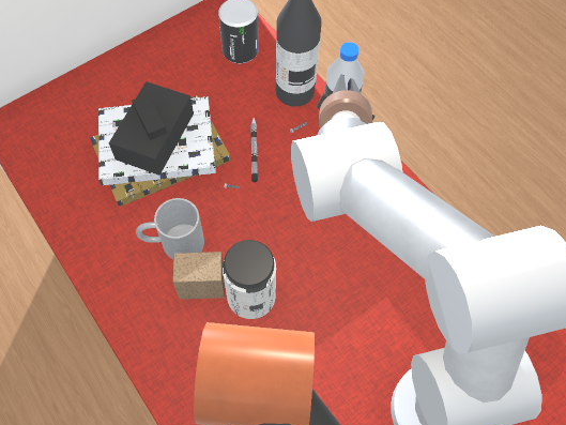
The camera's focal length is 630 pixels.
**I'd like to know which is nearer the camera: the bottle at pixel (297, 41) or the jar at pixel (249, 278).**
The jar.

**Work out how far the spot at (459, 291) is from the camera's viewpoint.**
24.4 inches.

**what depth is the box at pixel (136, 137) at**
41.9 inches.

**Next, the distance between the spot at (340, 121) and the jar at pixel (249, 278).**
10.0 inches.

